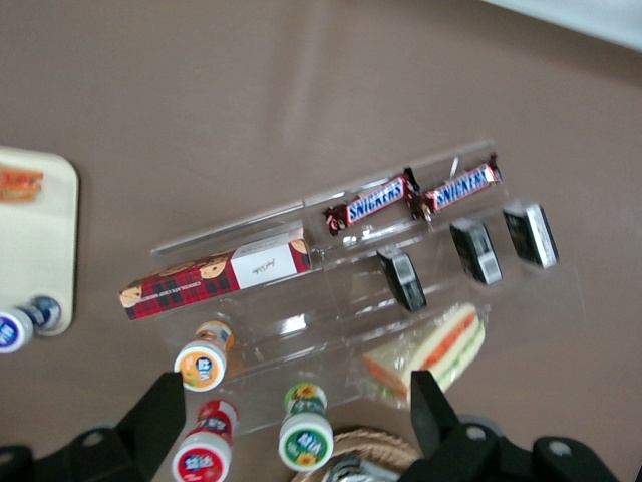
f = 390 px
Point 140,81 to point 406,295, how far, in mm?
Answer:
Approx. 463 mm
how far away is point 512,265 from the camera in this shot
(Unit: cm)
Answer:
Approx. 60.8 cm
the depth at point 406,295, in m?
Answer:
Approx. 0.456 m
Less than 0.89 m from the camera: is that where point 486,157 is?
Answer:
Yes
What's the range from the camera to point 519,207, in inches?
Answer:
Approx. 18.5 in
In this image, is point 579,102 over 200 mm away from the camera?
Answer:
Yes
